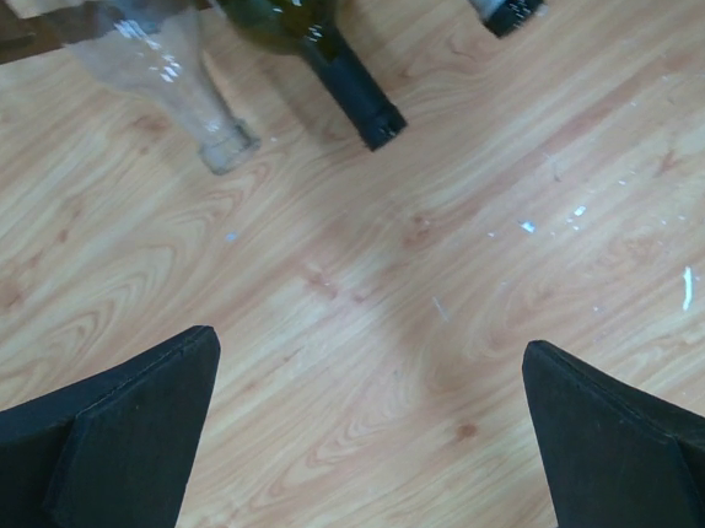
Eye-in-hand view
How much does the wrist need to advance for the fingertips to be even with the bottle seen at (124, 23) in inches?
6.5
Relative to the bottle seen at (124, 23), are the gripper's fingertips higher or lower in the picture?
Lower
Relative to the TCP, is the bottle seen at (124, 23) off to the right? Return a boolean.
False
